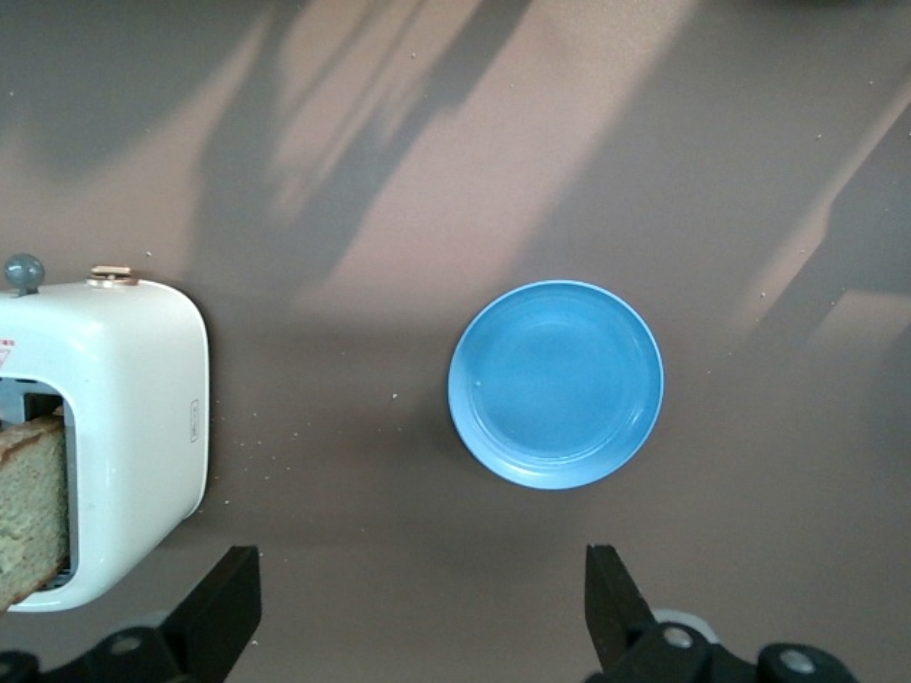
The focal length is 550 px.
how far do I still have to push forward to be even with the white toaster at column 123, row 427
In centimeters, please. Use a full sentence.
In the gripper's forward direction, the gap from the tips to the white toaster at column 123, row 427 measures 21.3 centimeters.
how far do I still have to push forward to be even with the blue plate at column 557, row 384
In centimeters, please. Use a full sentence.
In the gripper's forward direction, the gap from the tips to the blue plate at column 557, row 384 measures 36.4 centimeters.
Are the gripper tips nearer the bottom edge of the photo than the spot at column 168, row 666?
No.
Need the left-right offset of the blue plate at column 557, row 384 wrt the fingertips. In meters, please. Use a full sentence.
I need to move sideways to line up with the blue plate at column 557, row 384, and the move is 0.102 meters right.
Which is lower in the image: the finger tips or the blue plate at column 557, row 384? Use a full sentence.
In the image, the finger tips appear lower than the blue plate at column 557, row 384.
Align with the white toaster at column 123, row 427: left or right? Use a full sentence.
The side of the gripper that the white toaster at column 123, row 427 is on is the left.
